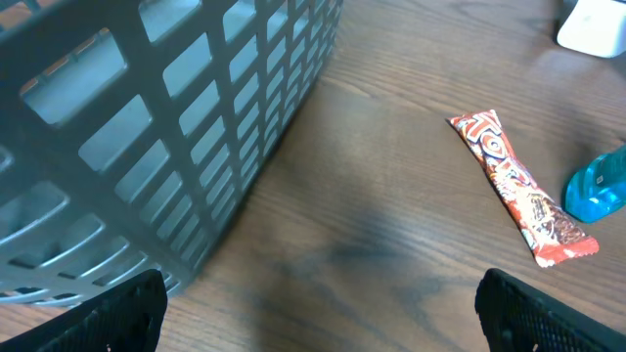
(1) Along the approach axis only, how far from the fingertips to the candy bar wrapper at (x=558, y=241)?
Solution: 0.149 meters
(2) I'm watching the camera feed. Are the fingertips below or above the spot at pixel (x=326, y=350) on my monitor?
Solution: Above
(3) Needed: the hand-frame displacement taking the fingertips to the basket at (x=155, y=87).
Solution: 0.057 meters to the left, 0.051 meters up, 0.046 meters forward
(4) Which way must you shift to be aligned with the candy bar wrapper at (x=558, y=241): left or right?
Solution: Right
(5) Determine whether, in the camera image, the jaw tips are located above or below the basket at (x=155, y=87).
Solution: Below
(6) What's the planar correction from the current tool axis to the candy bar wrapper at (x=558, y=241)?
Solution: 0.210 meters to the right, 0.098 meters down
